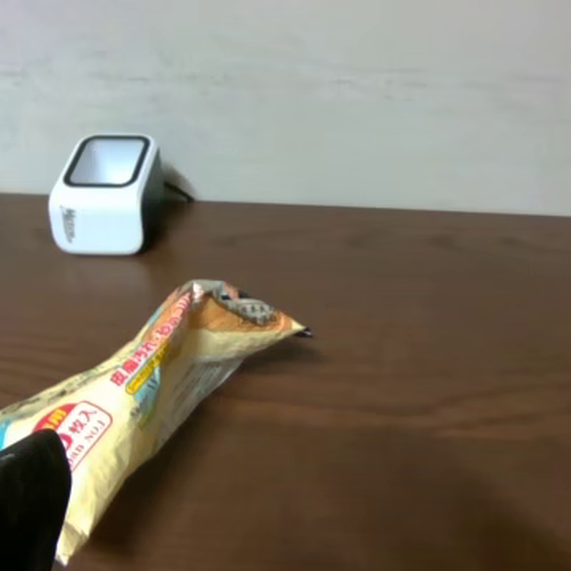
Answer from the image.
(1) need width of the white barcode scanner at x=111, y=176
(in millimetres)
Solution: Around 101 mm, I'd say.
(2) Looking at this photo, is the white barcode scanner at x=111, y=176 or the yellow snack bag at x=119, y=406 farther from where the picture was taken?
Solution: The white barcode scanner is farther.
